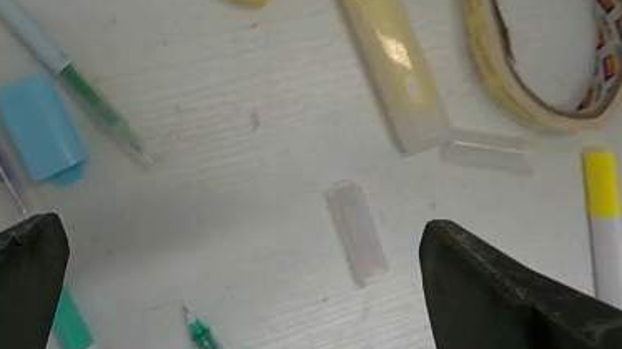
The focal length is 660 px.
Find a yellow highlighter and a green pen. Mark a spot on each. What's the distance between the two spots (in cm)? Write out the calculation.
Yellow highlighter: pixel (403, 82), depth ≈ 28.2 cm
Green pen: pixel (22, 24), depth ≈ 26.5 cm
Offset across the image ≈ 16.0 cm
Depth offset = 28.2 - 26.5 = 1.7 cm
Straight-line distance = √(offset across the image² + depth offset²) = √(16.0² + 1.7²) = 16.1 cm
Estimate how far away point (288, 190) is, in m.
0.285
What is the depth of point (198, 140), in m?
0.280
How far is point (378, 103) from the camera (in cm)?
29.1
